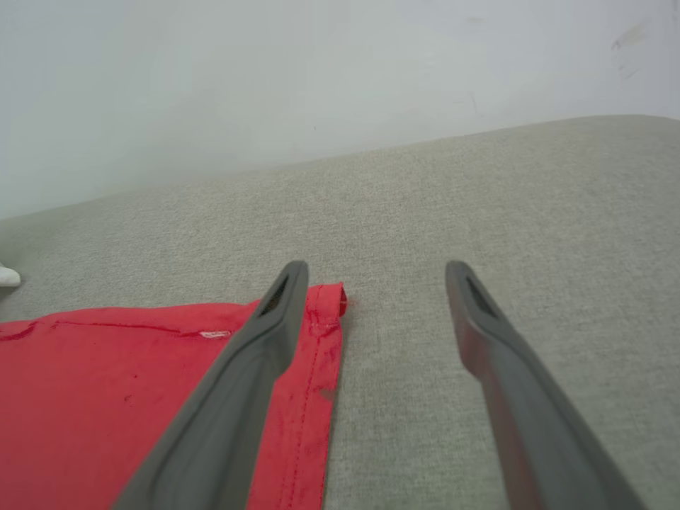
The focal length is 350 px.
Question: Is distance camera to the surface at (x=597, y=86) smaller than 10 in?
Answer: no

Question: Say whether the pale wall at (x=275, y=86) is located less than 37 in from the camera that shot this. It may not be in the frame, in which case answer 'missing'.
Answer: yes

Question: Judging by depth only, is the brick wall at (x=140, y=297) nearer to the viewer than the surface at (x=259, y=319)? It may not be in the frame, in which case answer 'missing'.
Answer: missing

